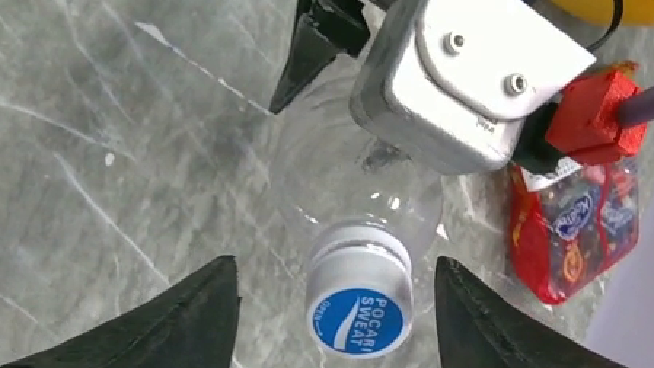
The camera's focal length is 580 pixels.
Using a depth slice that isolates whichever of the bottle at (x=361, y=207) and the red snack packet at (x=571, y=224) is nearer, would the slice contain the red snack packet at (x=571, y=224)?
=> no
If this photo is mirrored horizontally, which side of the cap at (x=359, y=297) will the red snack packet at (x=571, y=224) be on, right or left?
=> left
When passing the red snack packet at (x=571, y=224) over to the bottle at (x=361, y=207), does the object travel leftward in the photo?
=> yes
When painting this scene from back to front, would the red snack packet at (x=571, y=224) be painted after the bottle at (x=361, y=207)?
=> no
